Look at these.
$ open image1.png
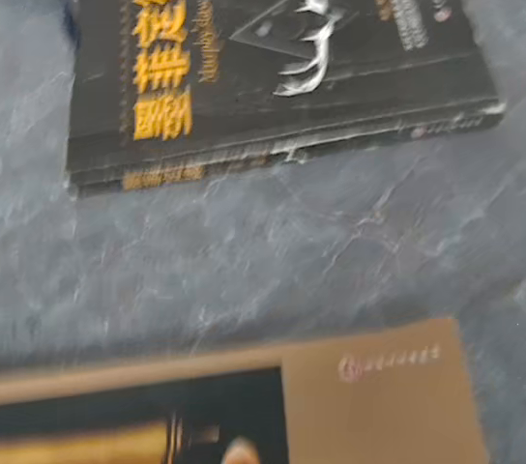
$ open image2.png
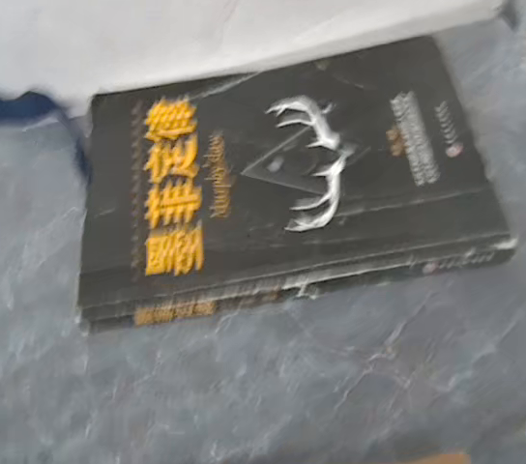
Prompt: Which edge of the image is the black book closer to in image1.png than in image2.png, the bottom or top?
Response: top

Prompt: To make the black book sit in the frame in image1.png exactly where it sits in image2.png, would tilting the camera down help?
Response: no

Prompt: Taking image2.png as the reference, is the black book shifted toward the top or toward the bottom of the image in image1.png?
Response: toward the top

